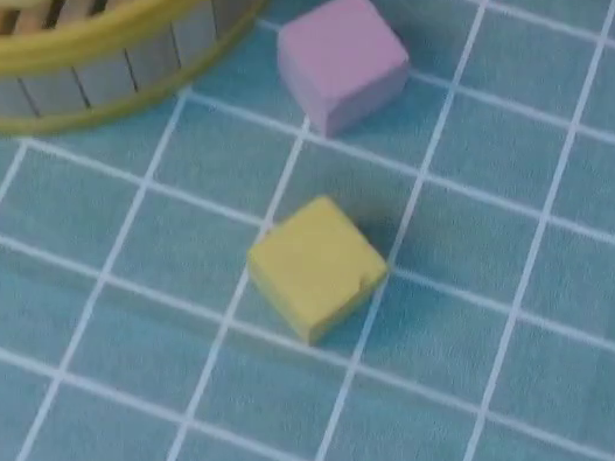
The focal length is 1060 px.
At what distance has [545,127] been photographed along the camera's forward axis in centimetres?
41.8

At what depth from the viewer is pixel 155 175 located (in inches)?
16.05

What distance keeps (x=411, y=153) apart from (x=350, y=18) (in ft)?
0.19

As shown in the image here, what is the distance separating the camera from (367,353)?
387mm

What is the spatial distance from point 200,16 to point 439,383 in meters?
0.16

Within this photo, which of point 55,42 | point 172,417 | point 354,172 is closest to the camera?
point 55,42

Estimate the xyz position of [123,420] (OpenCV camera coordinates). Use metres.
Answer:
(-0.066, 0.068, 0.377)

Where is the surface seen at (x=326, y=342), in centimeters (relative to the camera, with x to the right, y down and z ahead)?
(0.7, 4.1, 38.8)

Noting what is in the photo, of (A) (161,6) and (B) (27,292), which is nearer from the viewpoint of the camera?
(A) (161,6)

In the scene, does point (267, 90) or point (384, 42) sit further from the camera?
point (267, 90)

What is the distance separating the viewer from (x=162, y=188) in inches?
15.98

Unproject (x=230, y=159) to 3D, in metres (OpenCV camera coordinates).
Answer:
(-0.030, -0.028, 0.411)

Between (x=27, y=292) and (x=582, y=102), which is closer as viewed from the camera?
(x=27, y=292)

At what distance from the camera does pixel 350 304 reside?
369 mm

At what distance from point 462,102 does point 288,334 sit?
0.12m

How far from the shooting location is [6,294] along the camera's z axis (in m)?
0.39

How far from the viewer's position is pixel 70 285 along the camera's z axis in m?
0.39

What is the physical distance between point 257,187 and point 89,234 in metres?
0.07

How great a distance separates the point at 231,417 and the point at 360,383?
0.158 ft

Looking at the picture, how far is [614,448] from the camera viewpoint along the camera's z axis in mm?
378

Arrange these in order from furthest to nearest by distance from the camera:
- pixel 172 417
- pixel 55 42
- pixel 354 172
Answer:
pixel 354 172
pixel 172 417
pixel 55 42

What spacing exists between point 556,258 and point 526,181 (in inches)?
1.27

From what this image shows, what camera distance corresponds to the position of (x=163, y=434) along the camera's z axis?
0.38 meters
